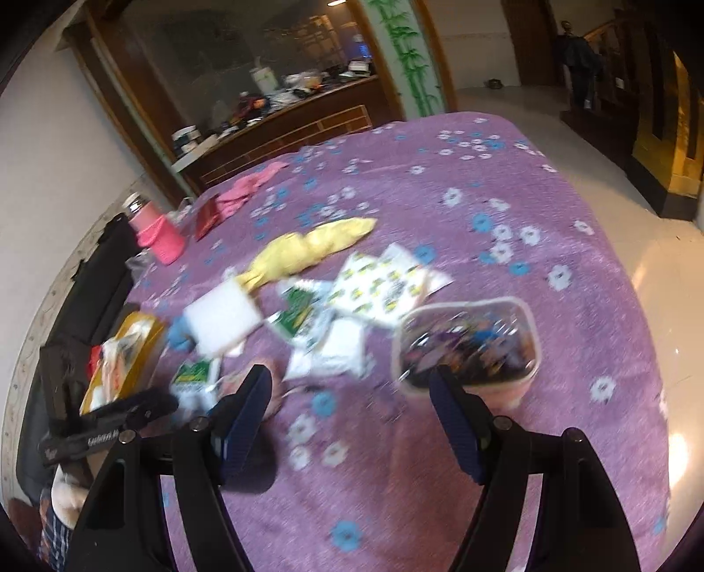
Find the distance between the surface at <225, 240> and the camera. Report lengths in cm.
approximately 44.9cm
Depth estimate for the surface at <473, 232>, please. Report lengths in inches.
approximately 10.0in
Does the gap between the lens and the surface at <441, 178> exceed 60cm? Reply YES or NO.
NO
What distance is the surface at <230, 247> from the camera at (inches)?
approximately 16.6in
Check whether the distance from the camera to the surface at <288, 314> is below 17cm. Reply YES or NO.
NO
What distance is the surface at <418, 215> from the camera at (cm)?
approximately 29.5cm
